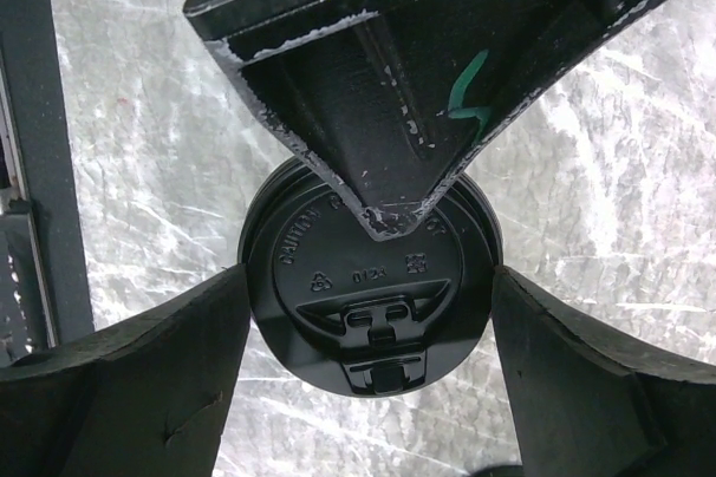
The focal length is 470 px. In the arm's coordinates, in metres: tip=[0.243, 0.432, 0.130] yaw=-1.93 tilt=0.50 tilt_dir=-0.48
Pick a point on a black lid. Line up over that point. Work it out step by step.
Black lid: at (366, 317)
Spot straight below the gripper: (370, 274)
Error right in the picture ≈ -0.001 m
Error up in the picture ≈ -0.012 m
Picture right, in the arm's axes = (cos(yaw), sin(yaw)) = (cos(-1.93), sin(-1.93)) = (-0.352, -0.936)
Picture up, in the arm's axes = (-sin(yaw), cos(yaw)) = (0.936, -0.352)
Move = error right × picture right + error up × picture up = -0.001 × (-0.352, -0.936) + (-0.012) × (0.936, -0.352) = (-0.011, 0.005) m
New position = tip + move = (0.243, 0.432) + (-0.011, 0.005) = (0.232, 0.437) m
Distance to move = √((-0.011)² + 0.005²) = 0.012 m
Already lined up (within 0.02 m)? 0.012 < 0.02, so yes
